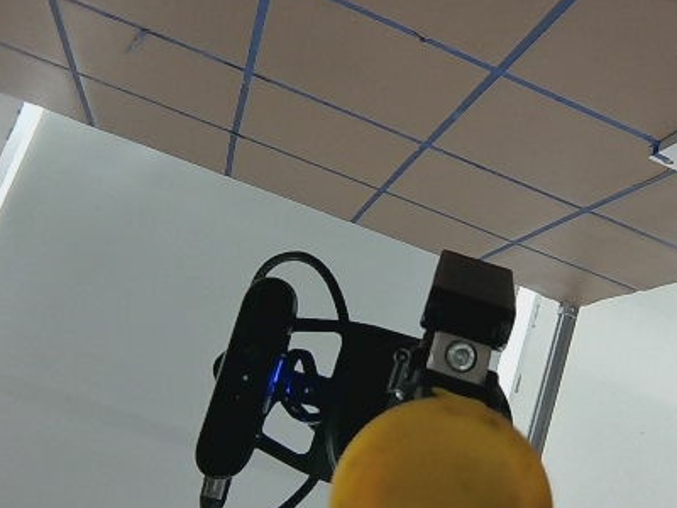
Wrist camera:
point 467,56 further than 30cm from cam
Yes.

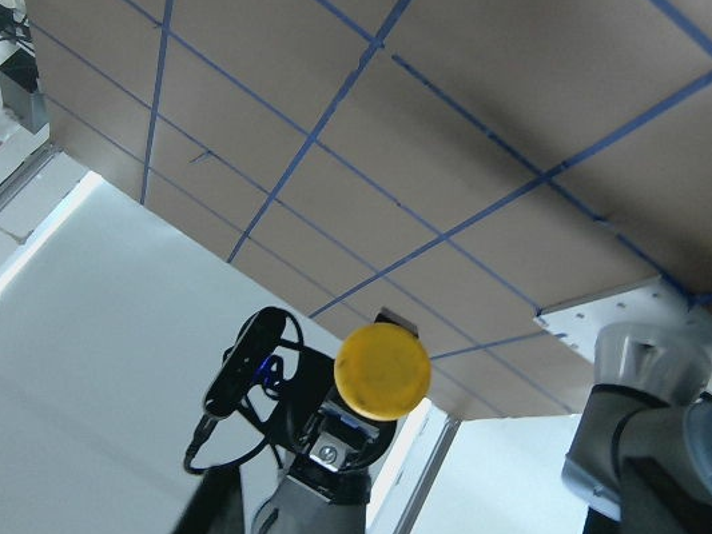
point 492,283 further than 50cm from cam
Yes.

